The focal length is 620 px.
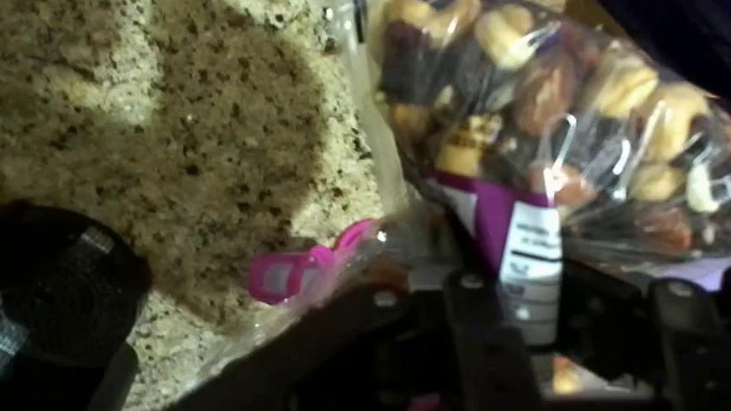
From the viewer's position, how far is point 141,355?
1.635 ft

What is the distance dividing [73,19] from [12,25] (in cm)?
3.7

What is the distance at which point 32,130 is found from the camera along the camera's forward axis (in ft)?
1.310

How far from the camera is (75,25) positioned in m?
0.364

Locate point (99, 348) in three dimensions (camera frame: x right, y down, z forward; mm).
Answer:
(-173, 93, 406)

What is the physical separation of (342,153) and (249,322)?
163 millimetres

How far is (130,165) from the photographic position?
0.412m

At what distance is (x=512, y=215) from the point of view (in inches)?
5.20

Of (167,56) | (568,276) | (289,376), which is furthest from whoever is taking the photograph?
(167,56)

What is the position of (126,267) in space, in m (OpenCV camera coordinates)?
(-0.166, 0.043, 0.433)

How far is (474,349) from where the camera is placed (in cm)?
9.9

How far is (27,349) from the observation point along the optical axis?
37.4cm

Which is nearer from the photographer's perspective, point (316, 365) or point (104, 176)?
point (316, 365)

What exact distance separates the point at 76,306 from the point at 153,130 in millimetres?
123

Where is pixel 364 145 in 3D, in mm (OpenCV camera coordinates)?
(-1, -39, 399)

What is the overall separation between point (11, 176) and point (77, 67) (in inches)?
3.82

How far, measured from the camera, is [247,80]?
380 mm

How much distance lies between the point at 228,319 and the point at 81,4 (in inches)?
9.63

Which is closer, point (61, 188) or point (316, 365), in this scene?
point (316, 365)

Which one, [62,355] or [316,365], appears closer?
[316,365]

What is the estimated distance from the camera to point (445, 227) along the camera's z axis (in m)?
0.147

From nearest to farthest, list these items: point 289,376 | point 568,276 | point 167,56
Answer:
point 289,376
point 568,276
point 167,56

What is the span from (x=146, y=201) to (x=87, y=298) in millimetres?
73
